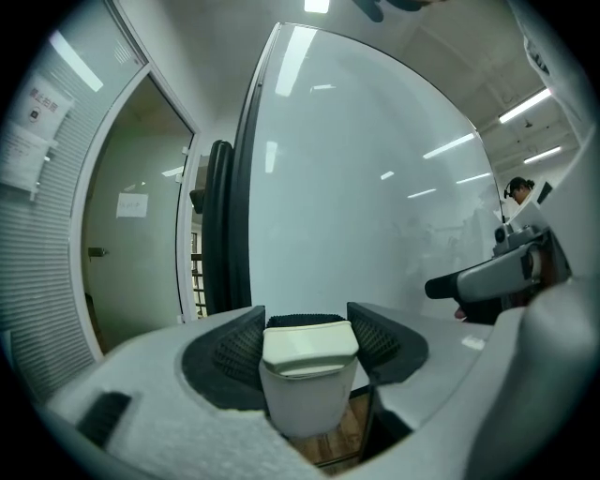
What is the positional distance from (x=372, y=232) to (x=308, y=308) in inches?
4.10

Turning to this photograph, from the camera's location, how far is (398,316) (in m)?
0.058

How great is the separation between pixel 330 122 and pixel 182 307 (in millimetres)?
1716

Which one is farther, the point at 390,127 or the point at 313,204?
the point at 390,127

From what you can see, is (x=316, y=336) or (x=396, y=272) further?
(x=396, y=272)

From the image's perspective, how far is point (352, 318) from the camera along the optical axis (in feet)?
0.267

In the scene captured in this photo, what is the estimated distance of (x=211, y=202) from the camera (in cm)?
10.5

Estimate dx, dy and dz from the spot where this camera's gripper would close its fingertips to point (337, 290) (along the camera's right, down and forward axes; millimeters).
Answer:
(28, -2, 25)

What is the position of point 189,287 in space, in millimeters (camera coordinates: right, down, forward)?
(-1108, 483, 1142)

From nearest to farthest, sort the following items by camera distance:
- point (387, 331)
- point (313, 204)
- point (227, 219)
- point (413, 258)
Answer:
1. point (387, 331)
2. point (227, 219)
3. point (313, 204)
4. point (413, 258)

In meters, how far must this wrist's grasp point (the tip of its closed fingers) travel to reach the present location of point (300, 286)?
0.022

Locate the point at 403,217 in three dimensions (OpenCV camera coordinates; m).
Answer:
(0.129, -0.026, 0.157)

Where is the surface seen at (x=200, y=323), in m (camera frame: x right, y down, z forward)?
(-0.052, 0.044, 0.056)

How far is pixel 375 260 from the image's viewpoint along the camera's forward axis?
5.71 inches

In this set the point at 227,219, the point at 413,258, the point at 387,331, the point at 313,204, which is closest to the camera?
the point at 387,331

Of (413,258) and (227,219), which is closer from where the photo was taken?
(227,219)

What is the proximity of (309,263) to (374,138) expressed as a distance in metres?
0.186

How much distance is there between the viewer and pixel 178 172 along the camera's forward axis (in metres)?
1.049

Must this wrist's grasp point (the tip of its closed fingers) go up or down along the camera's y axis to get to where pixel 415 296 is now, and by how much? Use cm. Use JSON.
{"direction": "down", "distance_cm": 2.7}

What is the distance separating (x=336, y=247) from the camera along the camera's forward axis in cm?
13.7

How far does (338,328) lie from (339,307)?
0.236 ft

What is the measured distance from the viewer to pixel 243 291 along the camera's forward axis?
114 millimetres

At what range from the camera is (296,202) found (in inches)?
5.16

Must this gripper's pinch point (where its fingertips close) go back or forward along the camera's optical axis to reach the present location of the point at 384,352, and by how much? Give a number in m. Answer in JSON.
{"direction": "back", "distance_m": 0.058}

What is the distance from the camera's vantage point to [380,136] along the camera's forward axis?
0.159m

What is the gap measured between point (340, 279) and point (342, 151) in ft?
0.467

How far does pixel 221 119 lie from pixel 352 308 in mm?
2234
